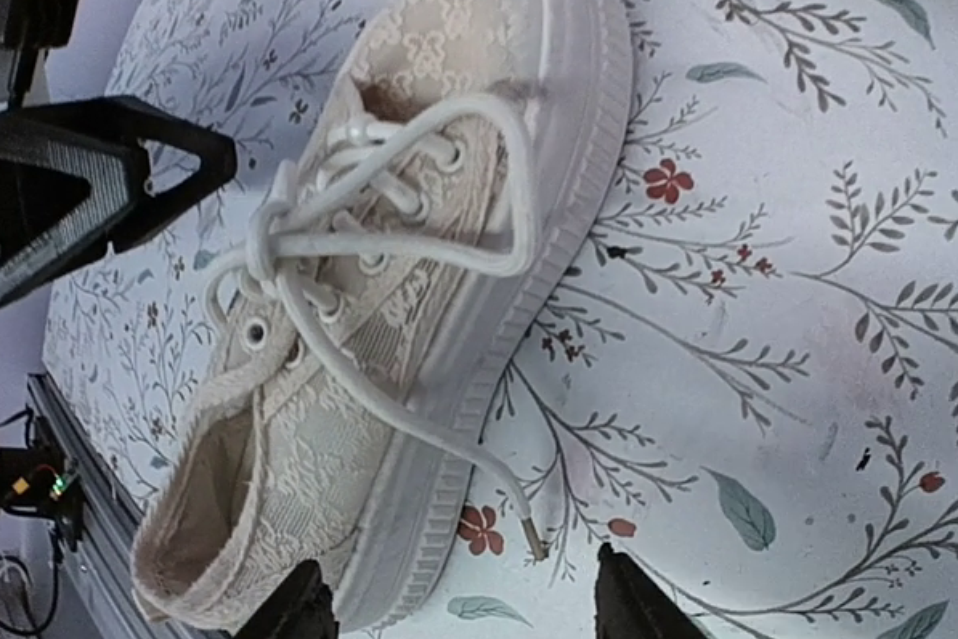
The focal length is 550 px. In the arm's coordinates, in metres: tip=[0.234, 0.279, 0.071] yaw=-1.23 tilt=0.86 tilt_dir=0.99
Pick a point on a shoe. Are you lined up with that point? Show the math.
Shoe: pixel (398, 265)
Where the gripper would land if lowered straight down: (595, 520)
Error right in the picture ≈ -0.025 m
Error up in the picture ≈ 0.068 m
Picture right, in the arm's axes = (cos(yaw), sin(yaw)) = (cos(-1.23), sin(-1.23)) = (0.334, -0.942)
Picture up, in the arm's axes = (-sin(yaw), cos(yaw)) = (0.942, 0.334)
Move = error right * picture right + error up * picture up = -0.025 * (0.334, -0.942) + 0.068 * (0.942, 0.334) = (0.056, 0.046) m
Target = tip + move = (0.234, 0.279) + (0.056, 0.046) = (0.290, 0.325) m
Length of the move = sqrt(0.056^2 + 0.046^2) = 0.072 m
Lined up (within 0.02 m)? 0.072 >= 0.02, so no
